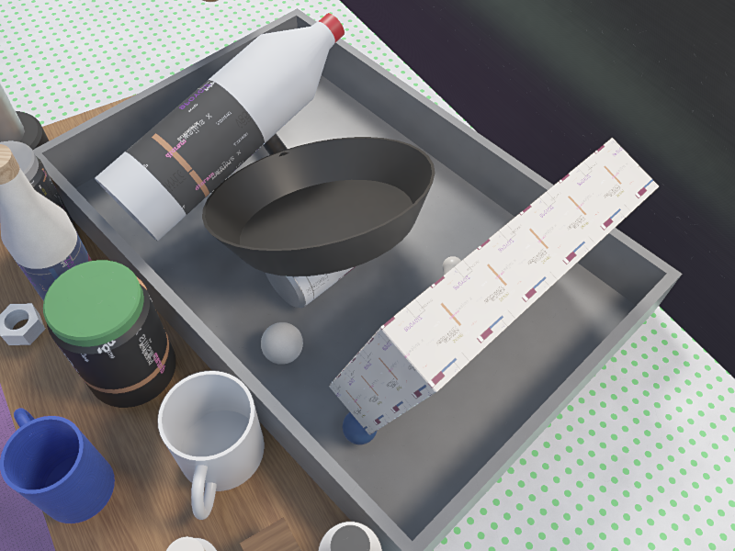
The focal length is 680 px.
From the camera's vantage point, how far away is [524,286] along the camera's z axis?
52.9 cm

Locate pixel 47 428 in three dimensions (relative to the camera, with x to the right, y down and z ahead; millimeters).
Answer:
(-276, 132, 585)

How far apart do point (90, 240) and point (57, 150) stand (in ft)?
0.355

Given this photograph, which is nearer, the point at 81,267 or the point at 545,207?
the point at 545,207

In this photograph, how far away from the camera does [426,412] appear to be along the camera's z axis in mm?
680

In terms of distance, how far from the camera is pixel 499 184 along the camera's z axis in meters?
0.810

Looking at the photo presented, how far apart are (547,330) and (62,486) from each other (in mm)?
493

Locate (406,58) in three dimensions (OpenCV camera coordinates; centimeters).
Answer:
(6.7, -37.3, 116.5)

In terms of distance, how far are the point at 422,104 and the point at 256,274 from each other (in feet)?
0.950

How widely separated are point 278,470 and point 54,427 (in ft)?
0.665

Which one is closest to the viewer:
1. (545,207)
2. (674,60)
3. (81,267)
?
(545,207)

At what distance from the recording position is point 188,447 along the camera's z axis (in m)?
0.652

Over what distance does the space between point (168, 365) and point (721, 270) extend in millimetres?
629

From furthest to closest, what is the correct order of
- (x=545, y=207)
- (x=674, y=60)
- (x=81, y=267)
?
(x=674, y=60) > (x=81, y=267) > (x=545, y=207)

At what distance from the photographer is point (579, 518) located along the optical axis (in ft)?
2.065

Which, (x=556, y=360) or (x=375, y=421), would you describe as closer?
(x=375, y=421)

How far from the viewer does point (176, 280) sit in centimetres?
75.9

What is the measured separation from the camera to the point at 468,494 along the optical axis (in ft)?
1.849

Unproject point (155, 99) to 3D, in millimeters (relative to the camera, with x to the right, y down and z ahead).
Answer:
(-260, -216, 834)

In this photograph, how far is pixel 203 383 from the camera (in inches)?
24.35

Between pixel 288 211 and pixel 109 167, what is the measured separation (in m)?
0.188

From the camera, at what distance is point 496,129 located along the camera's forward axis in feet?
3.406
